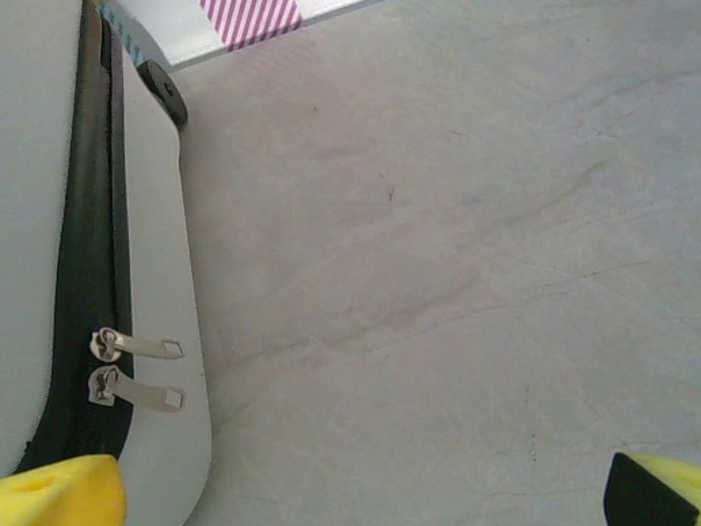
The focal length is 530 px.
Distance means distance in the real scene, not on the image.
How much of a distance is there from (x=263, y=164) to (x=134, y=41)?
0.830 feet

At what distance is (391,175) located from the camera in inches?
13.86

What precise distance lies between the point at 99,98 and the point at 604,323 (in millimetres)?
275

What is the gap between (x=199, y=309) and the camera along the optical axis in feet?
1.142

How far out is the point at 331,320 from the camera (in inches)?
11.97

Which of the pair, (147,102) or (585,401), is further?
(147,102)

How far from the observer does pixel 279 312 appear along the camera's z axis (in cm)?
32.2

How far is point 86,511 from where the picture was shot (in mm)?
82

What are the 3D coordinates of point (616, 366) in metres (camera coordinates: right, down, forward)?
(0.117, 0.046, 0.231)

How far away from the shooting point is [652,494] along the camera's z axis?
3.06 inches

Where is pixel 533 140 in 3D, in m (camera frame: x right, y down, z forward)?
(0.111, -0.074, 0.323)

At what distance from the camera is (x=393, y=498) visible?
0.770 ft

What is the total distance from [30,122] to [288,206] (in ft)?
0.563

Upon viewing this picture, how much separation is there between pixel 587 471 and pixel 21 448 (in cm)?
20.9

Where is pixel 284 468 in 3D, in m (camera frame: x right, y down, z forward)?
(-0.033, 0.103, 0.263)

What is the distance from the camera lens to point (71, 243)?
216 mm

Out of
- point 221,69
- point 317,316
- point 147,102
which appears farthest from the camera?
point 221,69

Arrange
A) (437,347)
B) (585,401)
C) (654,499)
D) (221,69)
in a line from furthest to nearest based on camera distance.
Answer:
(221,69) → (437,347) → (585,401) → (654,499)

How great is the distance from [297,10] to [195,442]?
41.2 centimetres

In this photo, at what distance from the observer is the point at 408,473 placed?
0.783 feet

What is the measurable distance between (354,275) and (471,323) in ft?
0.257

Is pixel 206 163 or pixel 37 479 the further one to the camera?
pixel 206 163
